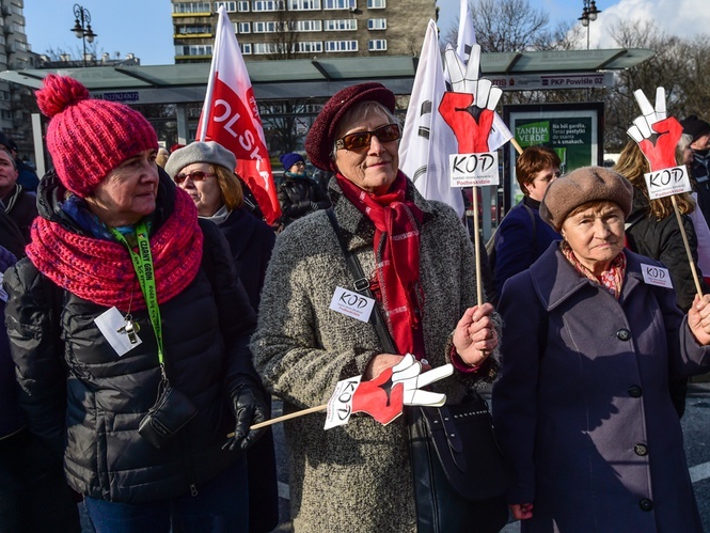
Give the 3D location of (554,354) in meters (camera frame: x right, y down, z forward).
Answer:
(0.63, 0.28, 2.13)

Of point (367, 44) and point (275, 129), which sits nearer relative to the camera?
point (275, 129)

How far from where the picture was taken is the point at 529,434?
2.10m

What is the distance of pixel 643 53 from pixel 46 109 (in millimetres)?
7742

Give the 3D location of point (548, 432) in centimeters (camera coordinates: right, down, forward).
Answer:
(61, 52, 213)

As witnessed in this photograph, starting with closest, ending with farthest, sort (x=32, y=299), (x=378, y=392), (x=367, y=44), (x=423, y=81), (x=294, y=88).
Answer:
1. (x=378, y=392)
2. (x=32, y=299)
3. (x=423, y=81)
4. (x=294, y=88)
5. (x=367, y=44)

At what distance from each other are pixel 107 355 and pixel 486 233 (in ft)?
23.2

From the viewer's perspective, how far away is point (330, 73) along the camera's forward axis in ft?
27.8

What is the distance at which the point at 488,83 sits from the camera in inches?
77.4

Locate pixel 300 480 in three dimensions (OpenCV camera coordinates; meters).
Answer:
(-0.16, 0.65, 2.05)

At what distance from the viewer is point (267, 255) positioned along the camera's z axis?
10.9 feet

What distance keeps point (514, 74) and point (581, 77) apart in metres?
0.84

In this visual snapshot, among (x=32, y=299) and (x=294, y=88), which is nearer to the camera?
(x=32, y=299)

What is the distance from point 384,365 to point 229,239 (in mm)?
1662

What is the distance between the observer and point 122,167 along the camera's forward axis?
6.58 feet

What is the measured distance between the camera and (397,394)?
5.35 ft

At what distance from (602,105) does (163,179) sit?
266 inches

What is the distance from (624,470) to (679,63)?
41.9m

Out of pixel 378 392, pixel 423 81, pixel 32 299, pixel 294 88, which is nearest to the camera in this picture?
pixel 378 392

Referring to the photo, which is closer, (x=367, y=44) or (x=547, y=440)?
(x=547, y=440)

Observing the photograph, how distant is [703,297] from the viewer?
2.07 metres

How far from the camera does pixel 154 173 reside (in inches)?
81.8

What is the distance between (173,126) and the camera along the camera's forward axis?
9.35 m
